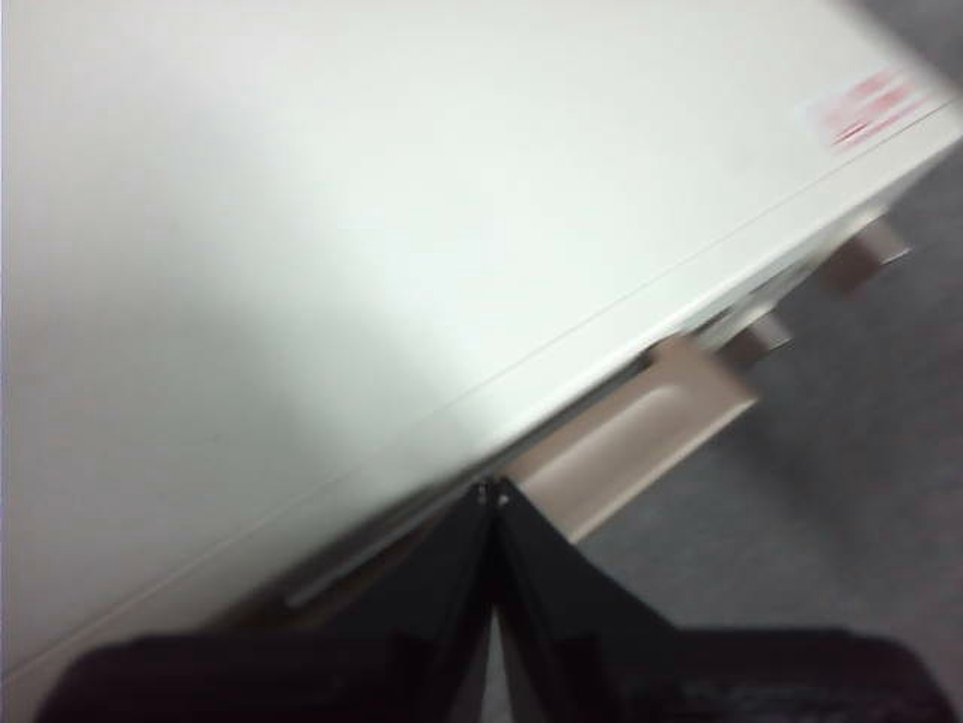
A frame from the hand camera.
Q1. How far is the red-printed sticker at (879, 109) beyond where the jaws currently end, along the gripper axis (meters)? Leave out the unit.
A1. 0.123

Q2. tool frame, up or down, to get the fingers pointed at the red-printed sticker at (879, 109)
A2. up

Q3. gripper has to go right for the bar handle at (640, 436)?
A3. Yep

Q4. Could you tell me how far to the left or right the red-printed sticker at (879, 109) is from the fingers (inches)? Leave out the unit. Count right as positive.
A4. 4.7

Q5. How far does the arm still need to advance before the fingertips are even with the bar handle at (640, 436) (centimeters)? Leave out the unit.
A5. 4.4

